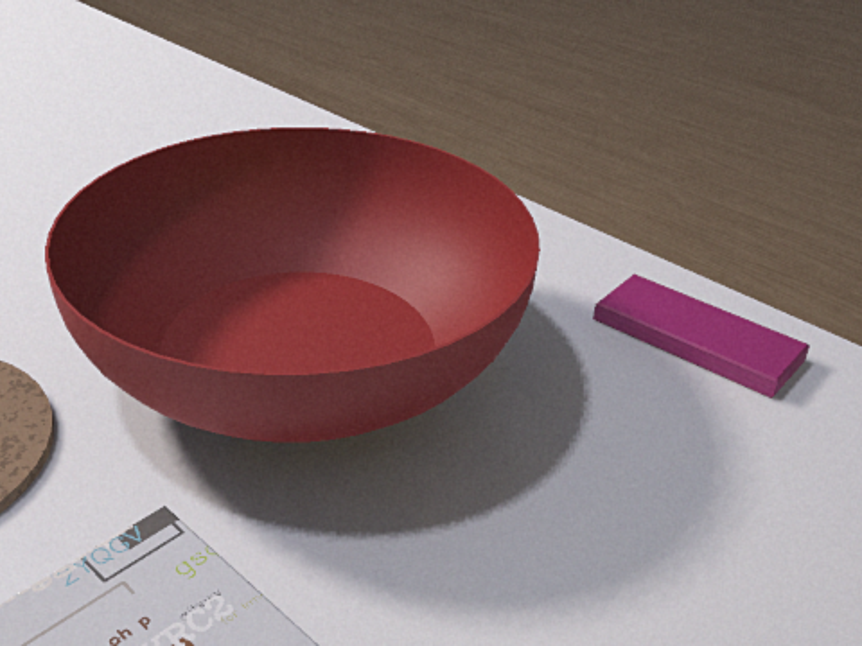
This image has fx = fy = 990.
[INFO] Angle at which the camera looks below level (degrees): 35
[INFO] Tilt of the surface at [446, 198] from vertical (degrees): 17
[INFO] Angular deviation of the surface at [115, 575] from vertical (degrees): 90
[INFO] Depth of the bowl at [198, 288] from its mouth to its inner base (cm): 4.5
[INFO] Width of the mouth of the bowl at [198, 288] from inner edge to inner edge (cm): 14.7
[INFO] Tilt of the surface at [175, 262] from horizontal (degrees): 43
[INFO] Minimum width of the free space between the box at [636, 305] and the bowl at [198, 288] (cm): 4.5
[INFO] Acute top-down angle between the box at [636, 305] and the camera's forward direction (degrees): 54
